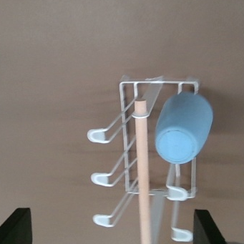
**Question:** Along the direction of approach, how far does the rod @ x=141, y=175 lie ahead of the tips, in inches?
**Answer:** 7.2 in

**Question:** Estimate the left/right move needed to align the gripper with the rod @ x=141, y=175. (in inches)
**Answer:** 1.0 in right

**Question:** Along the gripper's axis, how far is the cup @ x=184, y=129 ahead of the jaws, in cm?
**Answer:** 17.2 cm

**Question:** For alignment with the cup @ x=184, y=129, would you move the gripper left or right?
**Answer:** right

